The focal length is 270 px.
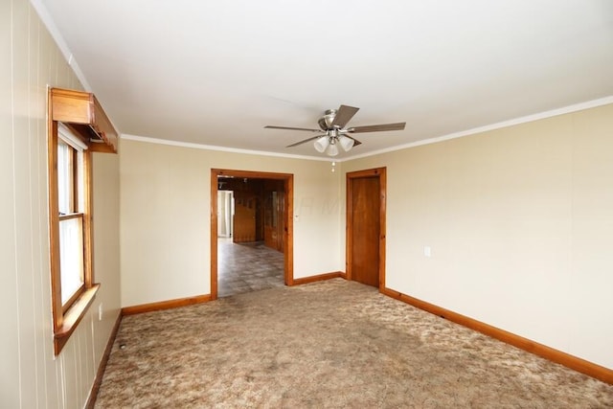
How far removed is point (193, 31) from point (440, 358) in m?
3.31

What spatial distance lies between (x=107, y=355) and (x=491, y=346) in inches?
153

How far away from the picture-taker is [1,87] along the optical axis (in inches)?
34.8

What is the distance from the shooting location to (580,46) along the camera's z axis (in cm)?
155

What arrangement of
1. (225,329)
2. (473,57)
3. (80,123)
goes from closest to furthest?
(80,123) < (473,57) < (225,329)

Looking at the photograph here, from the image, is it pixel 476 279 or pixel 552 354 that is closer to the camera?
pixel 552 354

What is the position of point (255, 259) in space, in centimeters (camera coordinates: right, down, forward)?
(-139, 148, 731)

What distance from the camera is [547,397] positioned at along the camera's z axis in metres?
2.12

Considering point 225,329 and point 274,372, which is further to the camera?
point 225,329

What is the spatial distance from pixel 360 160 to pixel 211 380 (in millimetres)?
4001

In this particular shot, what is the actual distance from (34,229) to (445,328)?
3830 millimetres

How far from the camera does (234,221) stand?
401 inches

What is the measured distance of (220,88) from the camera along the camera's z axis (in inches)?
83.4

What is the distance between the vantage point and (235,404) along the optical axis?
6.66 ft

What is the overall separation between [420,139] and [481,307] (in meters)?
2.28

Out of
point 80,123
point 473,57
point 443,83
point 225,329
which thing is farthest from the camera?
point 225,329

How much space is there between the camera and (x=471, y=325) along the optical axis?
3266 mm

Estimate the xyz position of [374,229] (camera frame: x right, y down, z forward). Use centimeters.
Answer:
(123, 45, 484)

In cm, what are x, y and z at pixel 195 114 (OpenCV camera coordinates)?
(-112, -91, 273)

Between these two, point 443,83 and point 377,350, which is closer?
point 443,83

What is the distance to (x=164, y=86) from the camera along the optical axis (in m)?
2.09

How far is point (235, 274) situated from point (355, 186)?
314 centimetres

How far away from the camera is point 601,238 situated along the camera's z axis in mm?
2361
